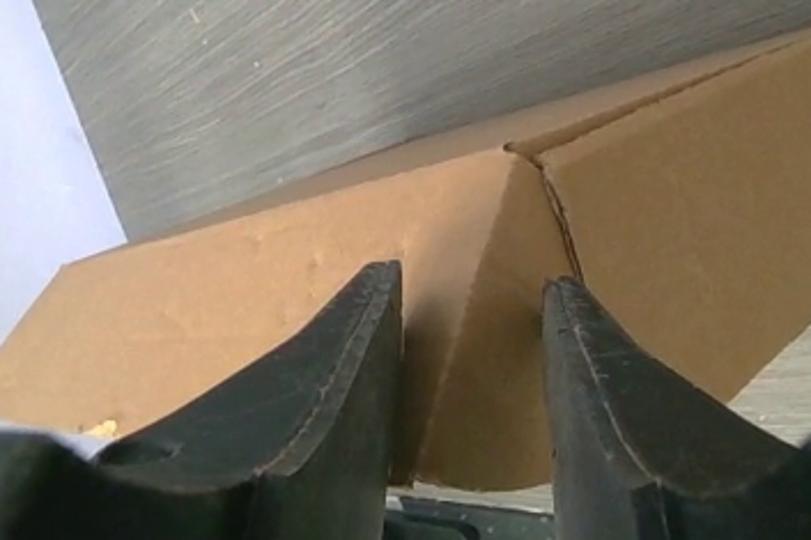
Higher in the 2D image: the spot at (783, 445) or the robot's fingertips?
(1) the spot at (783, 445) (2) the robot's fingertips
(2) the robot's fingertips
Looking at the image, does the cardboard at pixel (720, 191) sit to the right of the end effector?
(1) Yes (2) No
(1) Yes
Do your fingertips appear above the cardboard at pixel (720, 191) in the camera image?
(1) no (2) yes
(1) no
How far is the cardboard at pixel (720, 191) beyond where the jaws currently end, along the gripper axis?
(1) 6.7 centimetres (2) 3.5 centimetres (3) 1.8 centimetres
(2) 3.5 centimetres
